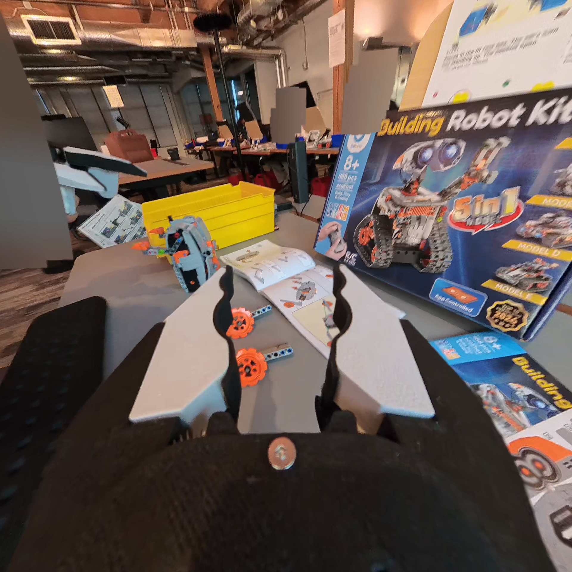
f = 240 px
Less than 2 centimeters from the camera: is that where the point at (397,571) is? Answer: no
Give me the difference in range between the point at (34,283) and the point at (446,214), the first being farther. A rough figure will do. Use a full sentence. Answer: The depth of the point at (34,283) minus the depth of the point at (446,214) comes out to 189 centimeters.
How far away does the point at (309,309) sit from the point where this was shot? A rough figure will do. Use a full sentence. Answer: From where the picture was taken, the point at (309,309) is about 35 centimeters away.
quick check: the point at (133,371) or the point at (105,300) closer to cam? Use a full sentence. Answer: Depth-wise, of the point at (133,371) and the point at (105,300), the nearer is the point at (133,371).
How far is the point at (139,198) from me, looking through this camera? A rough figure will do. Use a full sentence. Answer: Measured from the camera, the point at (139,198) is 254 centimeters away.
Measure the point at (133,371) to the point at (397,571), straight line. A rough figure will do. Use a full sentence. Answer: The point at (133,371) and the point at (397,571) sit about 7 centimeters from each other.
